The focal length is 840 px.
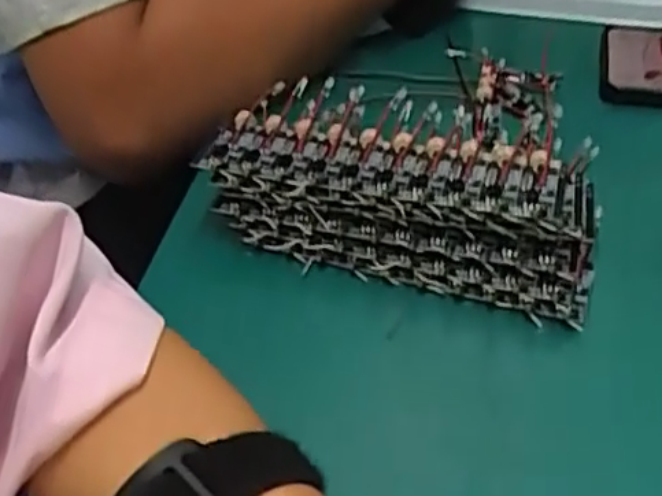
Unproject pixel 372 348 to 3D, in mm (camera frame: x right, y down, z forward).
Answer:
(18, 44, 369)

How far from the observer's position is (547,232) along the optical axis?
1.154ft

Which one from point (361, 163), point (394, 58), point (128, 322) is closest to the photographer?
point (128, 322)

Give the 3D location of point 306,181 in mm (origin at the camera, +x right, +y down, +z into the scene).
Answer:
(-11, -29, 371)

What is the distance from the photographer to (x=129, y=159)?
46.7cm

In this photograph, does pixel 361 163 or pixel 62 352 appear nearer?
pixel 62 352

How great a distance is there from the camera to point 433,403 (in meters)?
0.369

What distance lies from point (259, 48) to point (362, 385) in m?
0.236

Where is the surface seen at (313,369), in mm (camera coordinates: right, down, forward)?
(-8, 55, 378)

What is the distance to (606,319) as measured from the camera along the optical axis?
0.360 m

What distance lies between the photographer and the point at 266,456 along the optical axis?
0.763 ft

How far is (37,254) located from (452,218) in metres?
0.183

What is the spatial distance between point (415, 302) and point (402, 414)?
0.167ft

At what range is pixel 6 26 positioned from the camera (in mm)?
450

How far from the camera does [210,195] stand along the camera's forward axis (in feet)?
1.274

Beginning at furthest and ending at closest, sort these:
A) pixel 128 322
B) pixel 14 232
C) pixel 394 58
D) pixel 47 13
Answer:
pixel 394 58 → pixel 47 13 → pixel 128 322 → pixel 14 232

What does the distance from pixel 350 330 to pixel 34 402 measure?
16.5 cm

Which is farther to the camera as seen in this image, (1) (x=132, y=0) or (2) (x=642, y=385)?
(1) (x=132, y=0)

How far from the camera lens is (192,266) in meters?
0.392

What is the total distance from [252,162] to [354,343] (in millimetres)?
93

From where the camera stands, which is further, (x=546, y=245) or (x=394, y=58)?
(x=394, y=58)

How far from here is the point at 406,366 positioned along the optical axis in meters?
0.366

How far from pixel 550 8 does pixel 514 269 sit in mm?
289
